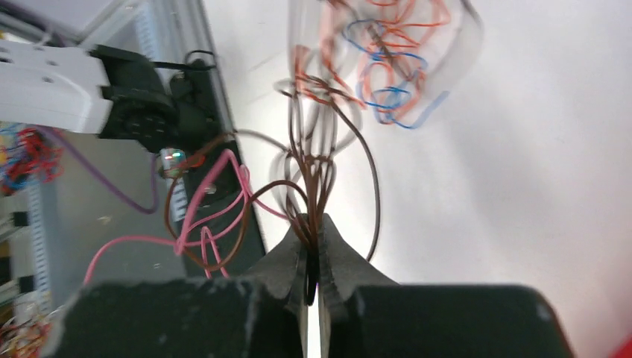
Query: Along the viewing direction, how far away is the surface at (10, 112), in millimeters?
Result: 262 millimeters
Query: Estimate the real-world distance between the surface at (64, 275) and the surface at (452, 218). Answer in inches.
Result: 24.8 inches
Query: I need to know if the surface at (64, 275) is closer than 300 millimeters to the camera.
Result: no
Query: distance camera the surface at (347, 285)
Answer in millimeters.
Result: 70 millimeters
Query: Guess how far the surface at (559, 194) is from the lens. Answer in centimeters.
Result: 26.4 centimeters
